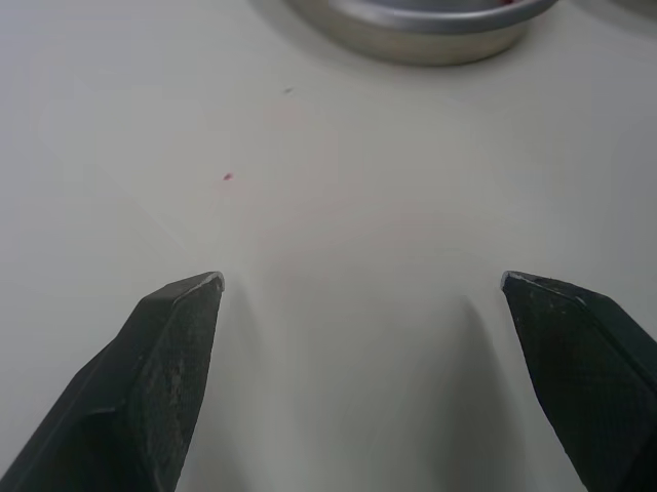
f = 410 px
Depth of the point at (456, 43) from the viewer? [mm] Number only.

148

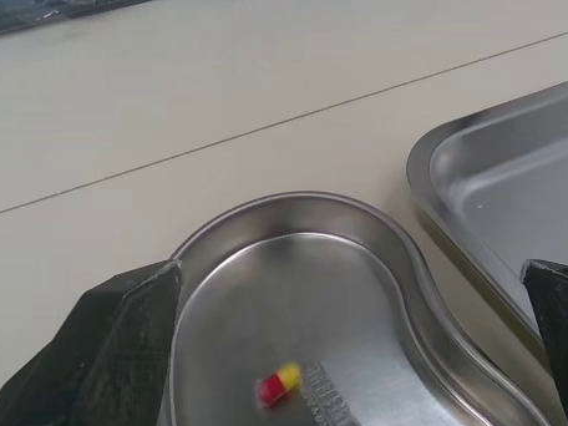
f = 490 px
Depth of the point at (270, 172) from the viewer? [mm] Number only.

267

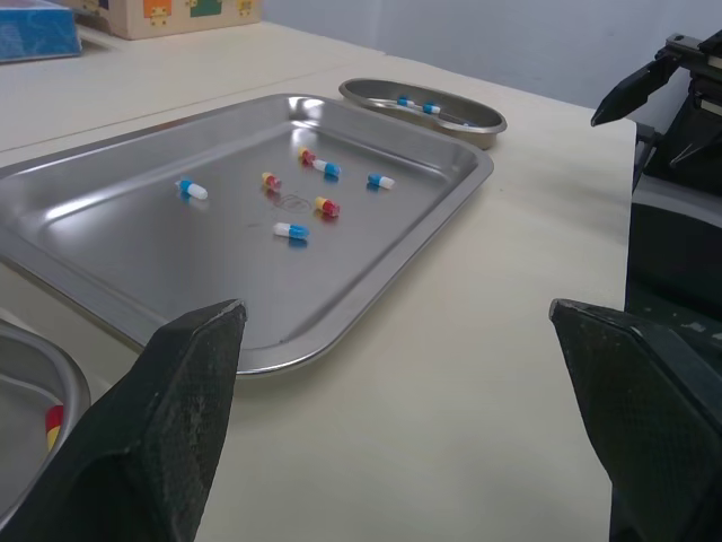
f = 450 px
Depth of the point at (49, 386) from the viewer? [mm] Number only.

149

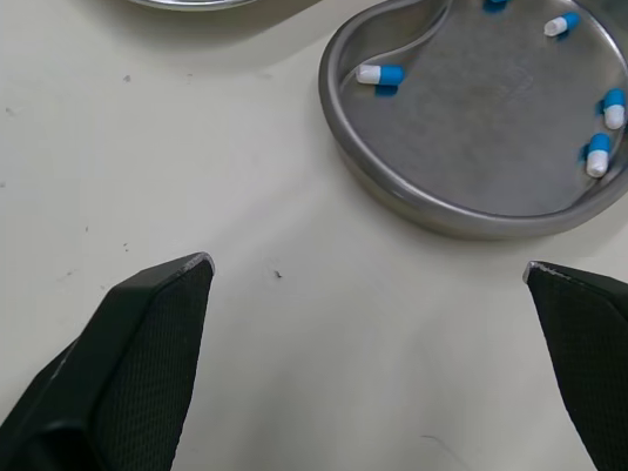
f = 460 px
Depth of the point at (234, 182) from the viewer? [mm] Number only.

163

